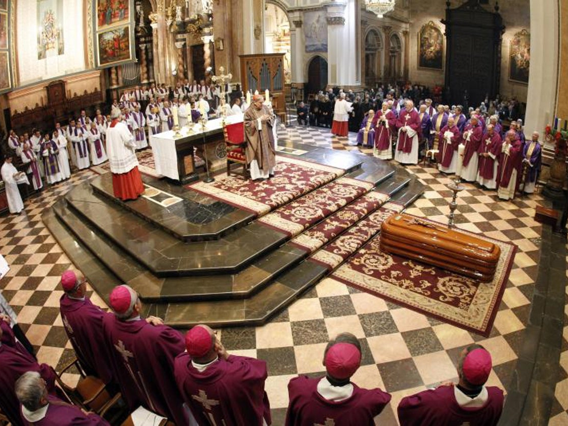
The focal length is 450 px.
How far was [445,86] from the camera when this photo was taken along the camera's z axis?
67.1 ft

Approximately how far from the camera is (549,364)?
493 cm

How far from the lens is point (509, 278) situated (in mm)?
6486

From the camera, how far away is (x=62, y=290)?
22.1 feet

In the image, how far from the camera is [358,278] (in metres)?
6.60

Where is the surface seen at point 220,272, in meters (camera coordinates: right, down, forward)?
(-0.91, 0.85, 6.39)

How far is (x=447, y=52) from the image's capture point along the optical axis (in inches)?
792

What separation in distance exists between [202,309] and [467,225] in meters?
5.10

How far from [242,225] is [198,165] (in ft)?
9.85

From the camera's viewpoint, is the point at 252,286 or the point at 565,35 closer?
the point at 252,286

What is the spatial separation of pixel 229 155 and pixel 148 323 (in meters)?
6.29

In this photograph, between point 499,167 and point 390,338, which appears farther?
point 499,167

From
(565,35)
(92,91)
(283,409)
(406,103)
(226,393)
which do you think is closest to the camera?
(226,393)

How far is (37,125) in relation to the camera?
16.2 metres

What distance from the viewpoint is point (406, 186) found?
32.6 feet

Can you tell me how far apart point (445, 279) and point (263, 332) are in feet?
9.23

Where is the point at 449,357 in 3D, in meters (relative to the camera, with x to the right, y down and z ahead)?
(1.87, 1.63, 5.01)

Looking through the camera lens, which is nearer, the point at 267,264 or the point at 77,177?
the point at 267,264

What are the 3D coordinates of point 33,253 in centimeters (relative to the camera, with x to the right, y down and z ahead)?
(-449, 73, 803)

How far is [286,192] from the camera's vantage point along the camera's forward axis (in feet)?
28.3

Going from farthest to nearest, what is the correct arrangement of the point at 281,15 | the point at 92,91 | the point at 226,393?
the point at 281,15
the point at 92,91
the point at 226,393

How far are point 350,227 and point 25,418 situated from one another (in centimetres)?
597

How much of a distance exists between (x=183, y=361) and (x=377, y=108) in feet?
45.2
